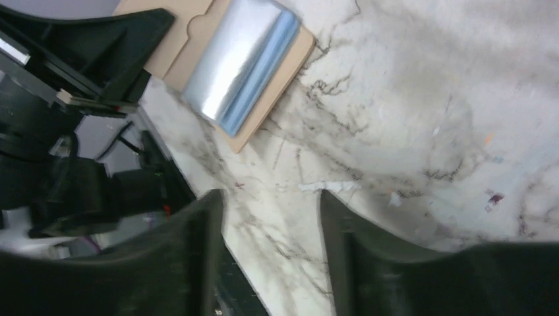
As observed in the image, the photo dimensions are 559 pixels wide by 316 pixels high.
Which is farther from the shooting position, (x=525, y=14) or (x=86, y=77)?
(x=86, y=77)

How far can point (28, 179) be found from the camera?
22.9 cm

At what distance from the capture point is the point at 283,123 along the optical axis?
0.714 ft

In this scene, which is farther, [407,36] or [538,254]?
[407,36]

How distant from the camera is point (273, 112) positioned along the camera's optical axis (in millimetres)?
224

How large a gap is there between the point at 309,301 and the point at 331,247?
133mm

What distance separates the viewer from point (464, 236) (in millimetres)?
136

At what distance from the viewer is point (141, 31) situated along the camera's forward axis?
0.218 m

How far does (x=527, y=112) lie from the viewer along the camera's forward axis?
0.113 meters

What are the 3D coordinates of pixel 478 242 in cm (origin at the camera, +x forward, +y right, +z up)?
(13.2, 9.2, -3.9)

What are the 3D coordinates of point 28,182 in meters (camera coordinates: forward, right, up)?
(0.231, -0.206, -0.018)

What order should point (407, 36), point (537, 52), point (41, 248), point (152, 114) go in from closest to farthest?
point (537, 52) → point (407, 36) → point (41, 248) → point (152, 114)

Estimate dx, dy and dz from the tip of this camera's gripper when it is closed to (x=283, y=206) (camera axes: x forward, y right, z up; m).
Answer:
(0.081, 0.007, -0.019)

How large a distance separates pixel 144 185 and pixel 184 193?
0.055 metres

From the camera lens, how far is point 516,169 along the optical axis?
118 millimetres

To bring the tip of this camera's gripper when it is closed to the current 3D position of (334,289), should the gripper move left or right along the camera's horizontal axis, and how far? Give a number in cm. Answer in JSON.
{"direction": "right", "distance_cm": 2.6}

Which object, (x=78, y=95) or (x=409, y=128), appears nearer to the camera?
(x=409, y=128)

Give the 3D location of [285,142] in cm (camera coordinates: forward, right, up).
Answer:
(21.9, 0.4, 1.3)

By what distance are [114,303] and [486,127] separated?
14.7 centimetres

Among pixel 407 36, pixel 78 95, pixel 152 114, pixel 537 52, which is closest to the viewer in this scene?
pixel 537 52

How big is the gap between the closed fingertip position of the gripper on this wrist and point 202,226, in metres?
0.049

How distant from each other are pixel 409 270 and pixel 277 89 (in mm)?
176

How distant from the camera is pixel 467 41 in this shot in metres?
0.125

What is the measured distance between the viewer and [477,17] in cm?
12.1

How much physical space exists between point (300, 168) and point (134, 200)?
9.94 inches

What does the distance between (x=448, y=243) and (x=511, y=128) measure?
0.061 metres

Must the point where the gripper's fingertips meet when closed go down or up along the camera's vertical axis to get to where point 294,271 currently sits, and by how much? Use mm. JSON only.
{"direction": "down", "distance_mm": 72}
